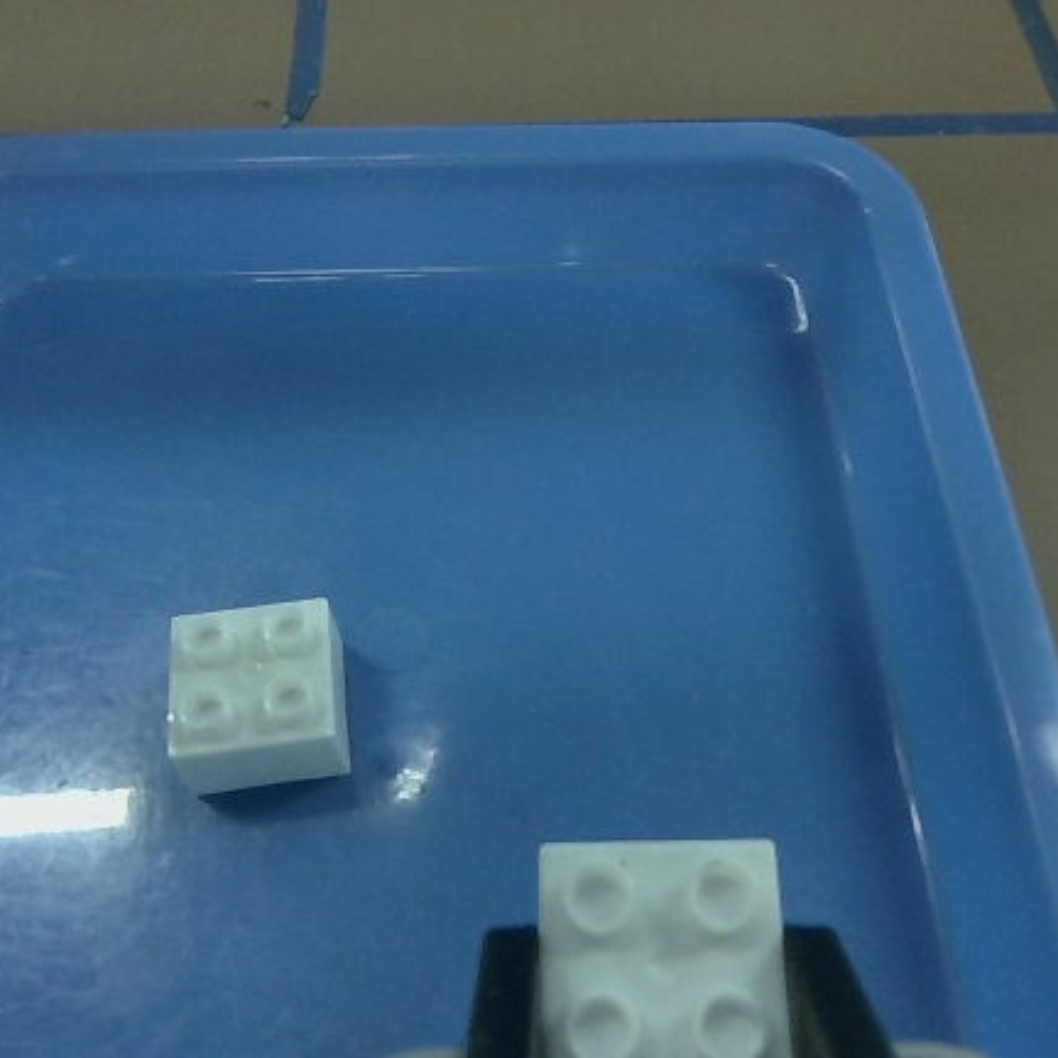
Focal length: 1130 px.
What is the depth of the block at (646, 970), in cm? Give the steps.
Real size ≈ 3.1 cm
Edges: (539, 972), (781, 968)
Apparent size = √((781 − 539)² + (972 − 968)²) = 242 px
Distance from the camera = focal length × real size ÷ apparent size = 1130 × 3.1 ÷ 242 = 14.5 cm
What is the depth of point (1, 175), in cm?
28.6
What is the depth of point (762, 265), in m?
0.31
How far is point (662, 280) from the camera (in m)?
0.31
